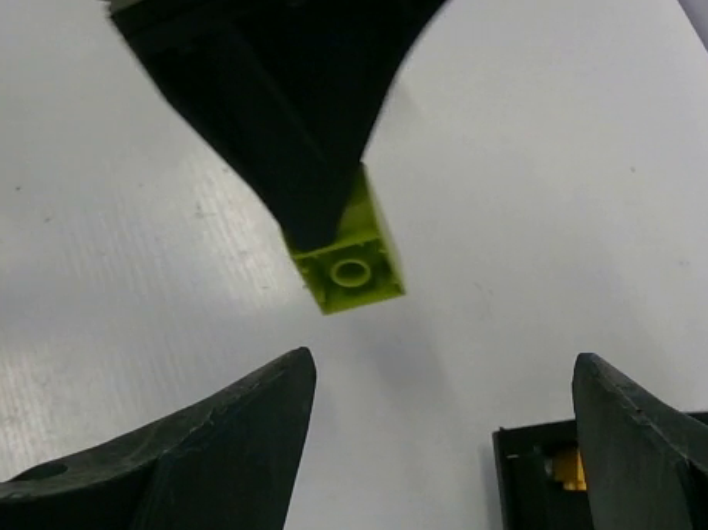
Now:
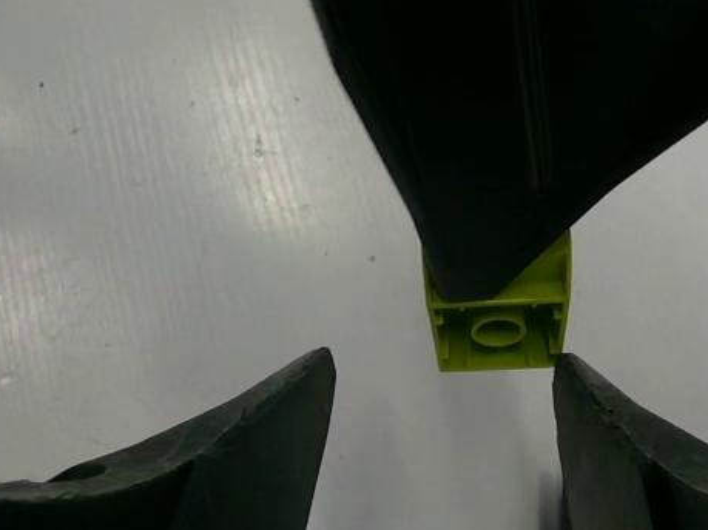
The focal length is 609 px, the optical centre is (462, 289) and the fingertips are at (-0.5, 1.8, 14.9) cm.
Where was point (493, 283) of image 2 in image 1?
[324, 230]
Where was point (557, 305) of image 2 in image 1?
[376, 242]
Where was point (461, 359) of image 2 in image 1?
[338, 303]
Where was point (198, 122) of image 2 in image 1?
[146, 199]
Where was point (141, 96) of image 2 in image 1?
[98, 186]
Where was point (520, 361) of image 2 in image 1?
[377, 296]
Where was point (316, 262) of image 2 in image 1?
[259, 297]
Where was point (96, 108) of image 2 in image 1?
[63, 200]
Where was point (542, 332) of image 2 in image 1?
[383, 269]
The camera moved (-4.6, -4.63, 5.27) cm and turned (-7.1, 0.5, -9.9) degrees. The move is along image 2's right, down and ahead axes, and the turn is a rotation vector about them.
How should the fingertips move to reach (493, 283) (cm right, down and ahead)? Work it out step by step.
Match in image 1: (324, 230)
Lens distortion: small
Without the rotation = (324, 230) rotated by (7.1, -0.5, 9.9) degrees = (334, 129)
Shift in x = 334 − 493 = -159 px
Pixels from centre = 334 − 462 = -128 px
Depth = (focal length × move right − pixels from centre × move ahead) ÷ shift = (609 × (-4.6) − (-128) × 5.27) ÷ (-159) = (-2801.4 − (-674.56)) ÷ (-159) = -2126.84 ÷ (-159) = 13.4 cm
Right of the camera = (x − centre x) × depth ÷ focal length = (493 − 462) × 13.4 ÷ 609 = 0.7 cm
Down from the camera = (y − centre y) × depth ÷ focal length = (283 − 289) × 13.4 ÷ 609 = -0.1 cm
From the fingertips = (right, down, depth) − fingertips = (0.7, -0.1, 13.4) − (-0.5, 1.8, 14.9) = (1.2, -1.9, -1.5) cm
Between the fingers? no
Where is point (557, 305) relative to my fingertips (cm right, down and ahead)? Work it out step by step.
Match in image 1: (376, 242)
Lens distortion: small
Without the rotation = (376, 242) rotated by (7.1, -0.5, 9.9) degrees = (385, 150)
Shift in x = 385 − 557 = -172 px
Pixels from centre = 385 − 462 = -77 px
Depth = (focal length × move right − pixels from centre × move ahead) ÷ shift = (609 × (-4.6) − (-77) × 5.27) ÷ (-172) = (-2801.4 − (-405.79)) ÷ (-172) = -2395.61 ÷ (-172) = 13.9 cm
Right of the camera = (x − centre x) × depth ÷ focal length = (557 − 462) × 13.9 ÷ 609 = 2.2 cm
Down from the camera = (y − centre y) × depth ÷ focal length = (305 − 289) × 13.9 ÷ 609 = 0.4 cm
From the fingertips = (right, down, depth) − fingertips = (2.2, 0.4, 13.9) − (-0.5, 1.8, 14.9) = (2.7, -1.4, -1.0) cm
Between the fingers? maybe
